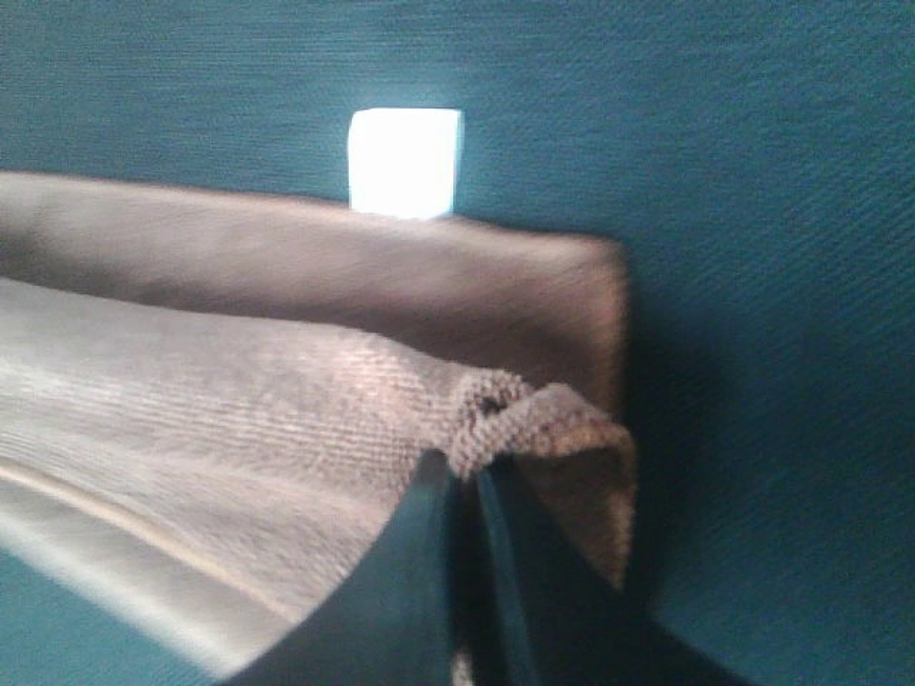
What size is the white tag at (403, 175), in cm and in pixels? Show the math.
Actual size ≈ 2.2 cm
Edge pixels: (403, 218), (405, 109)
Size in pixels = √((405 - 403)² + (218 - 109)²) = 109 px
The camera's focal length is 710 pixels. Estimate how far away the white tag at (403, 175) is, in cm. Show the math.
Distance = focal length · actual size / size in pixels = 710 · 2.2 / 109 = 14.3 cm
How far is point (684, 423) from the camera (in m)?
0.125
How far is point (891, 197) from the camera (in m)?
0.111
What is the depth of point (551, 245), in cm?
13.7
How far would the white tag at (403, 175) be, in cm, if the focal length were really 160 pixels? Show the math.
Distance = focal length · actual size / size in pixels = 160 · 2.2 / 109 = 3.2 cm
